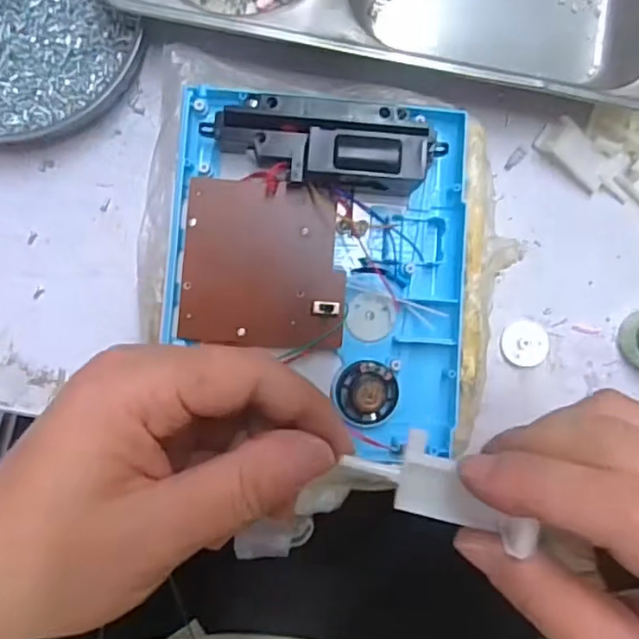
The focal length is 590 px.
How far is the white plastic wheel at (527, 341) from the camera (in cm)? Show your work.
Opposite edges: (499, 343), (549, 343)
Real size ≈ 2.7 cm
Size in the image = 549 - 499 = 50 px
Depth = focal length × real size / size in the image = 590 × 2.7 / 50 = 31.9 cm
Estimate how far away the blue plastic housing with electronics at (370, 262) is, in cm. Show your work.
Opposite edges: (363, 103), (366, 459)
Real size ≈ 15.7 cm
Size in the image = √((366 - 363)² + (459 - 103)²) = 356 px
Depth = focal length × real size / size in the image = 590 × 15.7 / 356 = 26.0 cm
